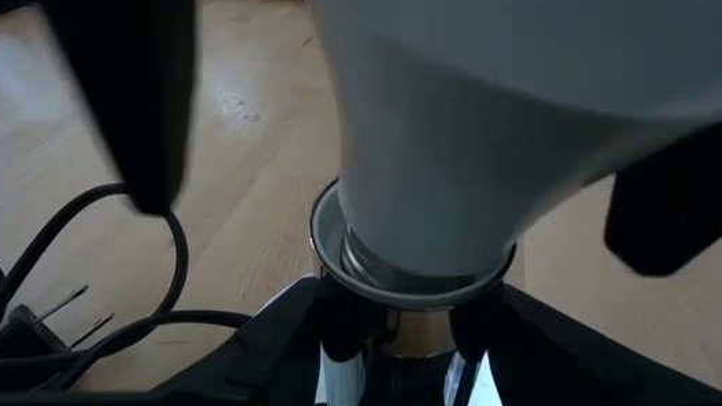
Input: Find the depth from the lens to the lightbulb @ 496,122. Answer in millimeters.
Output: 47 mm from the camera.
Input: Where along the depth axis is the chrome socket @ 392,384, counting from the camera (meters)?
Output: Looks like 0.100 m.
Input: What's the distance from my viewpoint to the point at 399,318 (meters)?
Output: Maybe 0.087 m.
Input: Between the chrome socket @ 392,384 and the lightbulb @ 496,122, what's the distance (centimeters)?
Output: About 7.3 cm apart.
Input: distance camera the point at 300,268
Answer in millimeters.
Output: 184 mm from the camera.
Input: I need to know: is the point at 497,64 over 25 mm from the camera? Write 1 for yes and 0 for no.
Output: 1
